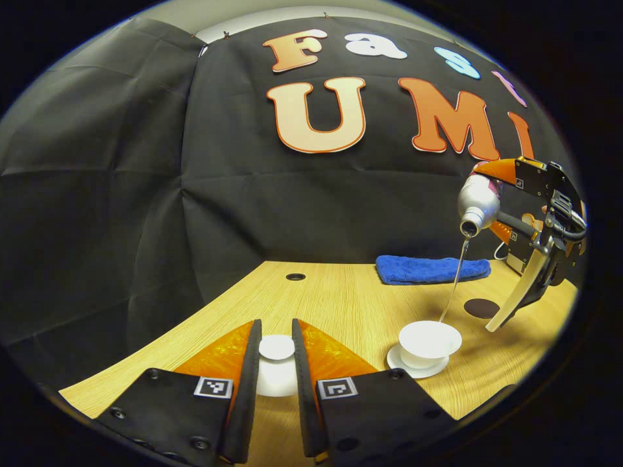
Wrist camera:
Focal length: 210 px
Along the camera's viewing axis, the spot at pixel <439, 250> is 62.2 cm out.
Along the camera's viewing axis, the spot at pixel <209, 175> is 60.3 cm out.
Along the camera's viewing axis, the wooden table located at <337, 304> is 43.1 cm out.
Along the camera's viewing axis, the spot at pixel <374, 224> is 64.5 cm out.
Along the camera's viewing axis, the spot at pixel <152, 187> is 44.4 cm out.
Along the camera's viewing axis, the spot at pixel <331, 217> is 66.4 cm out.
